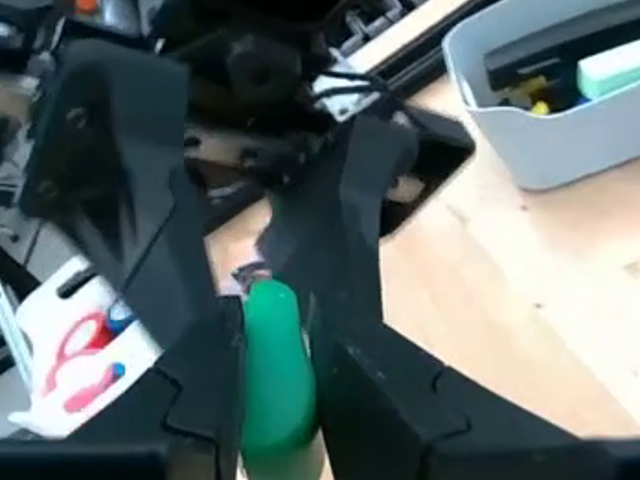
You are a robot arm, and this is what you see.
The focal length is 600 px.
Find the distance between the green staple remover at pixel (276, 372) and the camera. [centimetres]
9.8 cm
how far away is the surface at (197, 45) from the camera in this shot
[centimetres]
16.6 cm
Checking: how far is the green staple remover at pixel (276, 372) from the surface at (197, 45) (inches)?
4.2 in
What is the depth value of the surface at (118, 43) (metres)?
0.150 m
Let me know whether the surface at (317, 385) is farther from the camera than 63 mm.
yes
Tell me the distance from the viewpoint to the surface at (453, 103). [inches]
22.2 in
